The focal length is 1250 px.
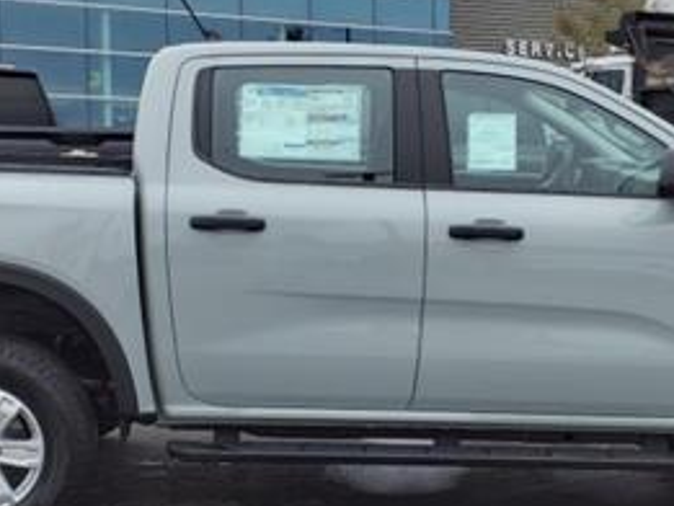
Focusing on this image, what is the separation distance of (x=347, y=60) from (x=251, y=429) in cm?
146

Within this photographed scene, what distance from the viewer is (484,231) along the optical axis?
4545 mm

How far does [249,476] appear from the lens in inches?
234

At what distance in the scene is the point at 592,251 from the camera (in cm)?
458

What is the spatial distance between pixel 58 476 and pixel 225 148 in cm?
138

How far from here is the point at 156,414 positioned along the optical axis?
475 centimetres

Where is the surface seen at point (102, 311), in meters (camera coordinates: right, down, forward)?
(-0.87, 0.22, 4.64)

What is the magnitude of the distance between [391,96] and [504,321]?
3.13 feet

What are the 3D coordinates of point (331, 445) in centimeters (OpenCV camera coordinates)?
(-2, 72, 471)

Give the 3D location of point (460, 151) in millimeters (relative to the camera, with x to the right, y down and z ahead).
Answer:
(466, -382, 4716)

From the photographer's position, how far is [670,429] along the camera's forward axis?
4.70 m

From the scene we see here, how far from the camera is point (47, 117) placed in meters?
11.9

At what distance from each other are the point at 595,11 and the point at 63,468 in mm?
38202

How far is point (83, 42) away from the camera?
37.0 meters

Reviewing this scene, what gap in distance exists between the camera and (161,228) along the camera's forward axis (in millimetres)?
4601

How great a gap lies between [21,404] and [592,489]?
266cm

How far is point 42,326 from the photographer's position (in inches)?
195

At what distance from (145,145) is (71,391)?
3.15 ft
